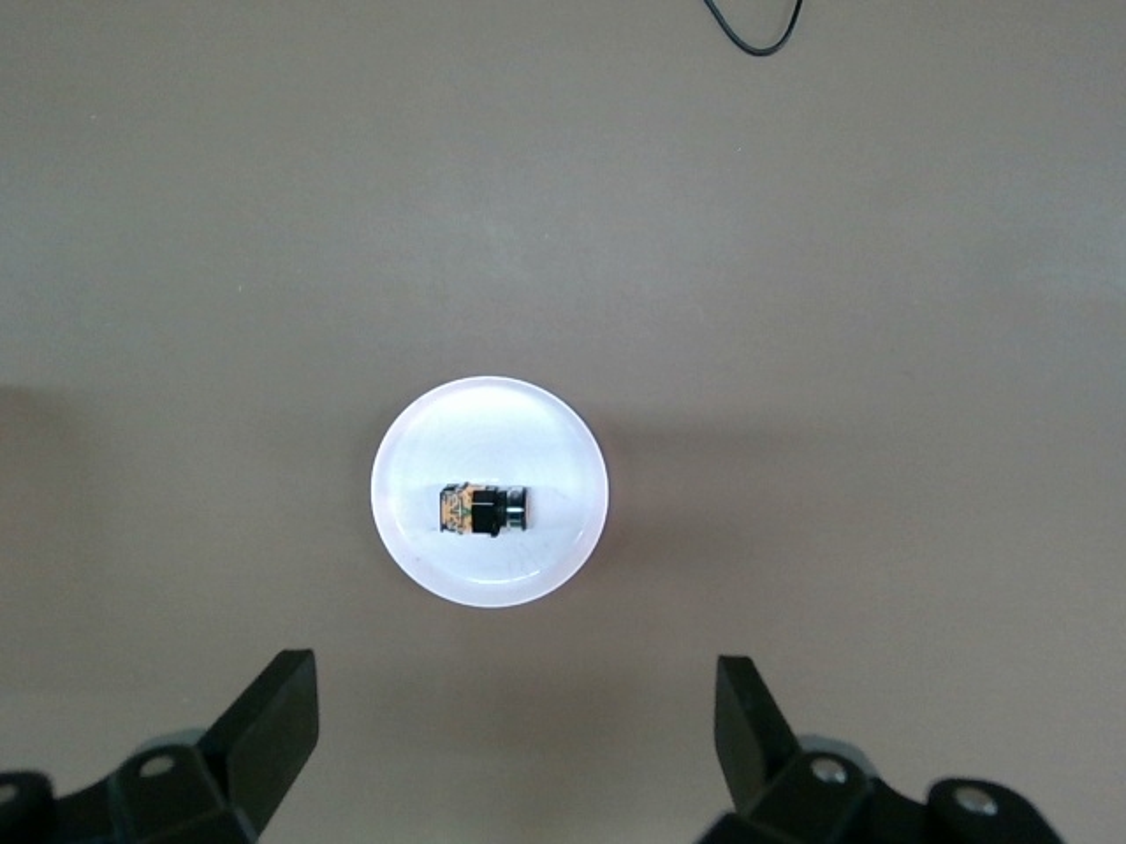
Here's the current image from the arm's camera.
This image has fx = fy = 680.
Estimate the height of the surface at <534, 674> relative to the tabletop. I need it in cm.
approx. 0.0 cm

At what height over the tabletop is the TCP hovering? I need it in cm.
approx. 37.8 cm

